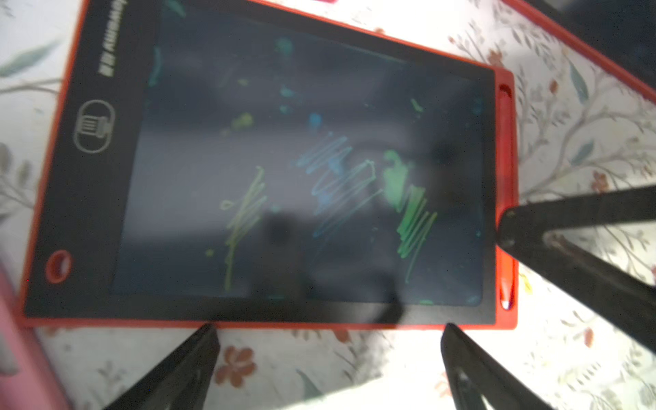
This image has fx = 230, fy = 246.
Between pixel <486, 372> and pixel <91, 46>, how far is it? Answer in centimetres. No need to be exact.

18

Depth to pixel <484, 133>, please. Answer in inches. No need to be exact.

5

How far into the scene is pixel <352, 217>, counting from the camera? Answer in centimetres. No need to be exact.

11

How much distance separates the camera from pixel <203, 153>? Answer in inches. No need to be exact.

4

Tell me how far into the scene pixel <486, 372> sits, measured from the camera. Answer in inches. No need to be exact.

3

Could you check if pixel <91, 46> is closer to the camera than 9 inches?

Yes.

